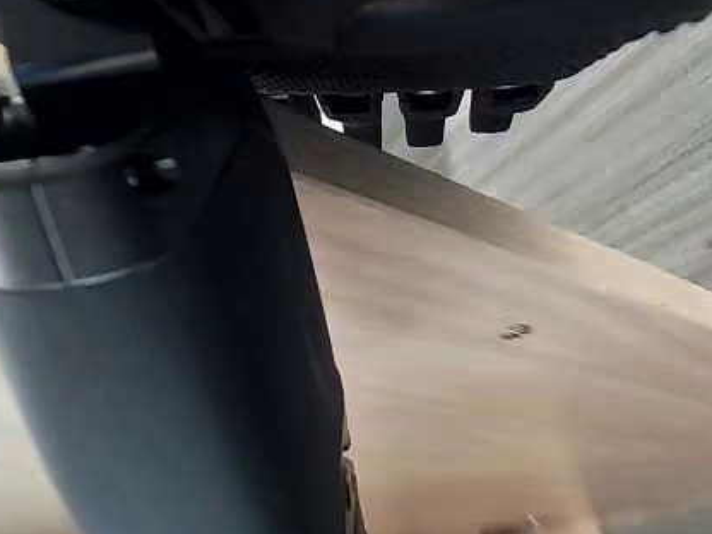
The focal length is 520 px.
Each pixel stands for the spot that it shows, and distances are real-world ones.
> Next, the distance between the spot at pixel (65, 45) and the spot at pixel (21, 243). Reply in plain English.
Going straight from the spot at pixel (65, 45) to the spot at pixel (21, 243) covers 2.0 cm.
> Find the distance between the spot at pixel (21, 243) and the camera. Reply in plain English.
From the viewpoint of this photo, the spot at pixel (21, 243) is 4.7 cm away.
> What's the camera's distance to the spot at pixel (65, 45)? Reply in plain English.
The depth of the spot at pixel (65, 45) is 5.0 cm.
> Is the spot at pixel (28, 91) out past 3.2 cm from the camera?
yes
